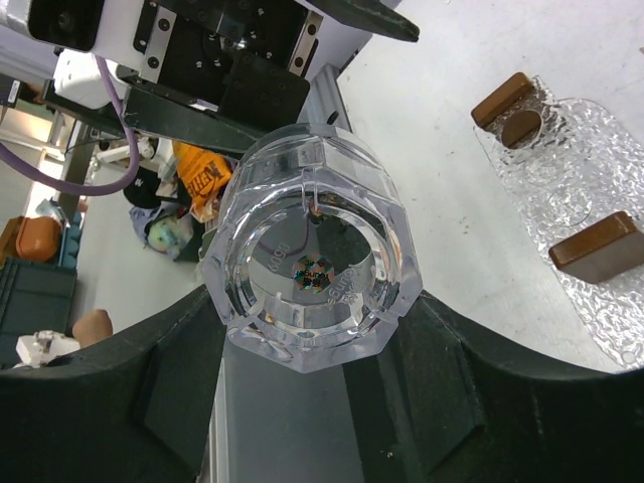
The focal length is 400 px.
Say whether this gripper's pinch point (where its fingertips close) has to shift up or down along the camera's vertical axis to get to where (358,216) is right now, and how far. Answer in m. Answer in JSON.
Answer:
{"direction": "up", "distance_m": 0.025}

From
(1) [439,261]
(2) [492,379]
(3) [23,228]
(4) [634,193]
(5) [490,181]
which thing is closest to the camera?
(2) [492,379]

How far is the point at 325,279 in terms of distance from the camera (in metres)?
0.12

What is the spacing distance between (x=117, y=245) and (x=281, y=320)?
8.578ft

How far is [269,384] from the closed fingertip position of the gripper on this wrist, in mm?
636

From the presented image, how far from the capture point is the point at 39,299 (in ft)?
6.45

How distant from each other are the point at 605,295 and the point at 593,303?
0.01 meters

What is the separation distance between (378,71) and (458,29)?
0.16m

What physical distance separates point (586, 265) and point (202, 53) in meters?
0.31

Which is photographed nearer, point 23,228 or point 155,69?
point 155,69

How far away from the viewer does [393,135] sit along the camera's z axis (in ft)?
2.03

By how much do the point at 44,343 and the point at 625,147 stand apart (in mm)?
1135

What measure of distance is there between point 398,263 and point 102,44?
7.70 inches

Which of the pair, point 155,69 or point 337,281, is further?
point 155,69

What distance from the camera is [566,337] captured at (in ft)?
1.20

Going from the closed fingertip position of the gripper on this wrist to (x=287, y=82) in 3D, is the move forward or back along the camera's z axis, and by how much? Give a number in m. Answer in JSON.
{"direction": "forward", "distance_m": 0.089}

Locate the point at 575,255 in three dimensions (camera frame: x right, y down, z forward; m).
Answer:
(0.194, 0.012, 0.299)

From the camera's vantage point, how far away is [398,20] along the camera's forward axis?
0.561 ft

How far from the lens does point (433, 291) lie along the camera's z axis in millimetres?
494

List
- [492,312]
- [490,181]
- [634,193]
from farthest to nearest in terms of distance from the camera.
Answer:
[490,181] > [492,312] > [634,193]

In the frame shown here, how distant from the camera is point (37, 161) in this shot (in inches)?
98.22

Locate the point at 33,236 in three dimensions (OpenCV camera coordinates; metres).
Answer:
(-1.546, -0.016, 2.117)

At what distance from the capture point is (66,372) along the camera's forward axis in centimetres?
6.2

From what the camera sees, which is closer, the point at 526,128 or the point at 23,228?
the point at 526,128

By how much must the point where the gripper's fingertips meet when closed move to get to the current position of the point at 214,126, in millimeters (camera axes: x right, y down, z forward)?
(-53, -79, 60)

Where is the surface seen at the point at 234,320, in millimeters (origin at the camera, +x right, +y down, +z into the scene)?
(-26, 24, 119)

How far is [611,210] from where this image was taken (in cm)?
36.0
